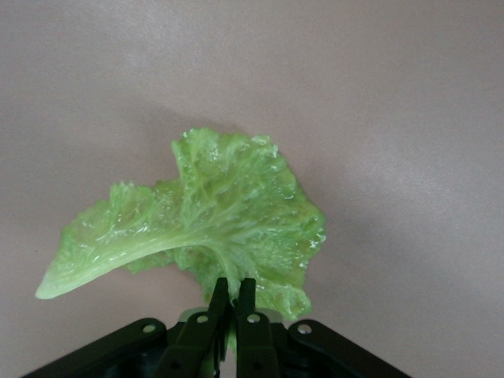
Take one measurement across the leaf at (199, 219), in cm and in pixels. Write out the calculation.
Physical size ≈ 12.5 cm
Endpoints: (85, 210), (324, 229)
Apparent size = √((324 − 85)² + (229 − 210)²) = 240 px
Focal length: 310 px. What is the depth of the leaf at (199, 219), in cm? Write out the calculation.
Depth = focal length × physical size / apparent size = 310 × 12.5 / 240 = 16.1 cm
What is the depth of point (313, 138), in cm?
19.6
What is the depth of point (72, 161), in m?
0.194
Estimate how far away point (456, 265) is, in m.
0.222
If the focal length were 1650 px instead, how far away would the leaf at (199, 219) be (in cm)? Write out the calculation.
Depth = focal length × physical size / apparent size = 1650 × 12.5 / 240 = 85.9 cm
